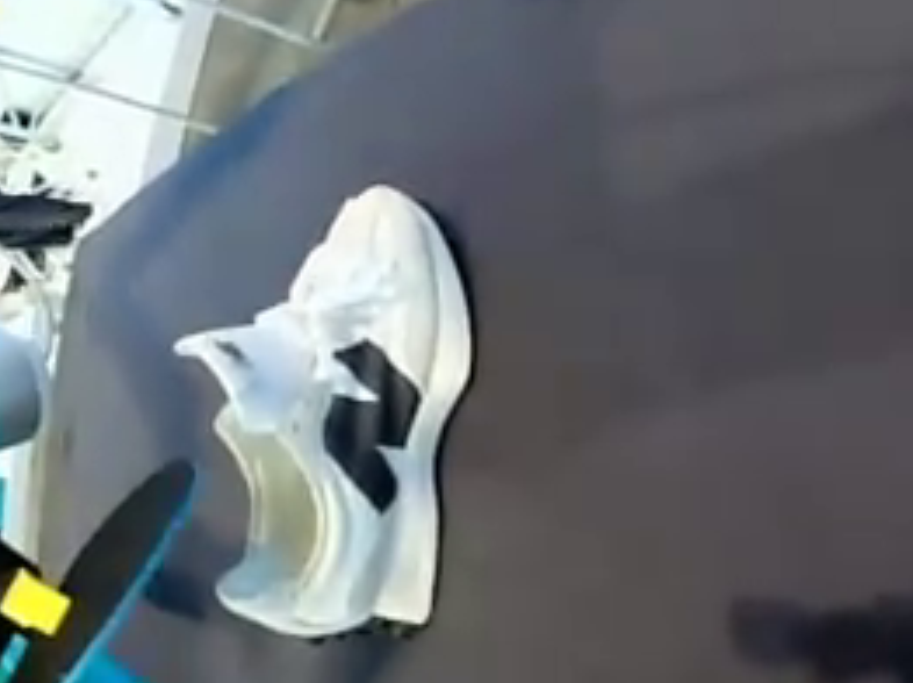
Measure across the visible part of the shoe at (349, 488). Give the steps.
Physical size: about 21.9 cm
Edge pixels: (310, 260), (371, 617)
Size in the image = sqrt((371 - 310)^2 + (617 - 260)^2) = 362 px
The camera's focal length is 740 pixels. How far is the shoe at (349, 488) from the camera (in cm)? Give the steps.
Distance from the camera = focal length * physical size / size in the image = 740 * 21.9 / 362 = 44.8 cm
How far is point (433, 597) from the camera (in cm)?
45.0
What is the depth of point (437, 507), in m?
0.458
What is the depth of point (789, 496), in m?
0.304
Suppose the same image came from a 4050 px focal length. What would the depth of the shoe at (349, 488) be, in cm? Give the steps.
Distance from the camera = focal length * physical size / size in the image = 4050 * 21.9 / 362 = 245.0 cm
